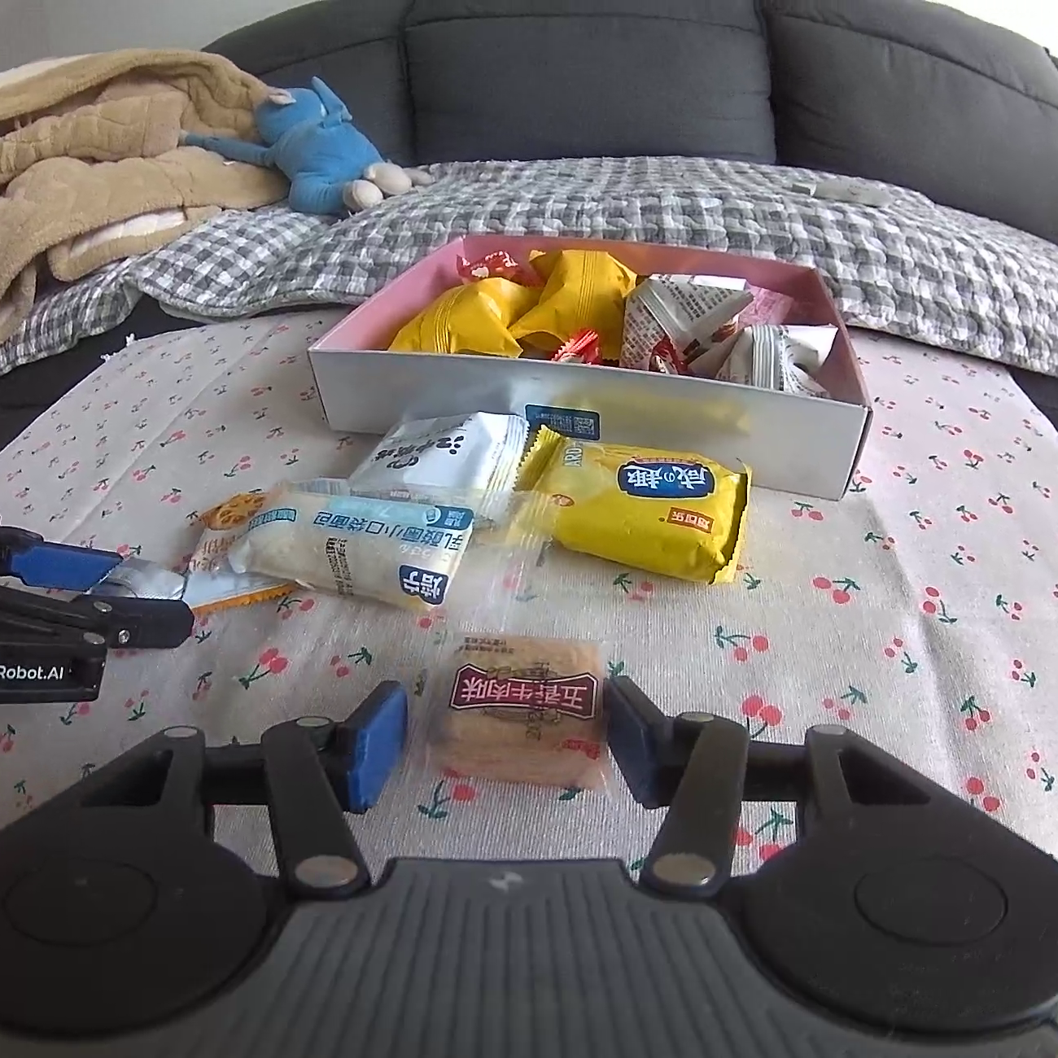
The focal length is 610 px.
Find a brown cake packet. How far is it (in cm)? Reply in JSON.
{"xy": [524, 706], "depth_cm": 13.1}
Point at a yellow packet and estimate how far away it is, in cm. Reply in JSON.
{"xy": [646, 509], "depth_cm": 19.7}
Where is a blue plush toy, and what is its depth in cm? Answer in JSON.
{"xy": [334, 170], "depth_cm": 66.1}
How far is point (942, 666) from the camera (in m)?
0.16
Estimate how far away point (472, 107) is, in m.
0.74
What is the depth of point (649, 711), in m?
0.11
